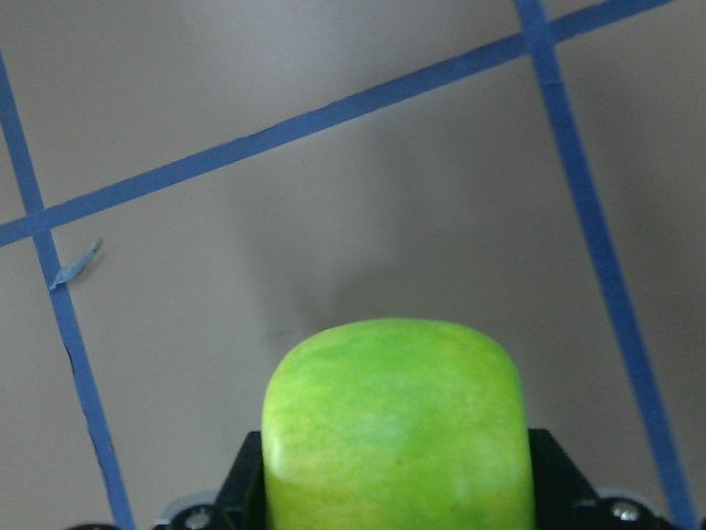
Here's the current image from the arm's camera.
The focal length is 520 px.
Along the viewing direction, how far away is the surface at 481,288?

0.208 meters

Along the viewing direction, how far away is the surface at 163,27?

0.215 meters

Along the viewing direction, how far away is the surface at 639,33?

0.194 meters

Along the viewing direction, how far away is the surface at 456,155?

0.206 meters

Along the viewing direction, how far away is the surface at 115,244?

0.224 meters

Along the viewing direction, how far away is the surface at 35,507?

0.238 meters

